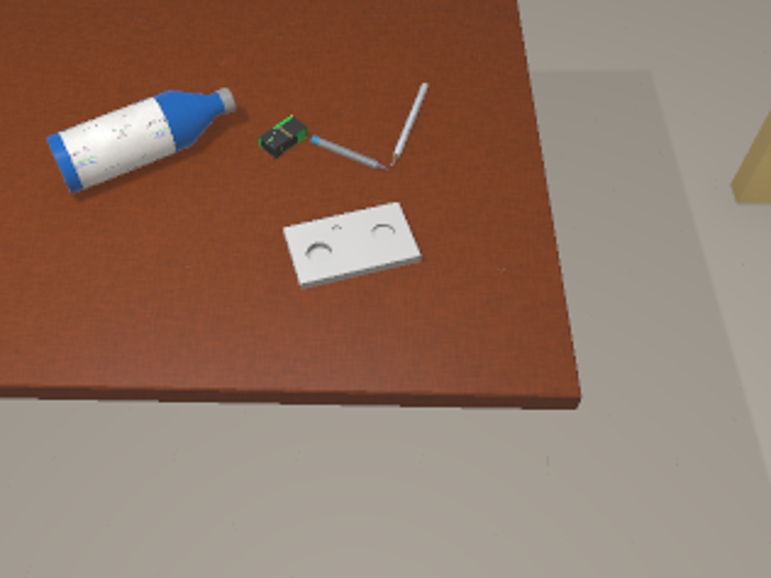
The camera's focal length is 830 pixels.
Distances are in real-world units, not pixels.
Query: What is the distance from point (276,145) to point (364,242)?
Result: 6.9 inches
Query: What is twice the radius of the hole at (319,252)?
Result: 1.1 inches
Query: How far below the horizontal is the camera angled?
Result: 55°
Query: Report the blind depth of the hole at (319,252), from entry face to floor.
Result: 0.4 inches
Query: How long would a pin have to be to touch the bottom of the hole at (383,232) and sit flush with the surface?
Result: 0.2 inches
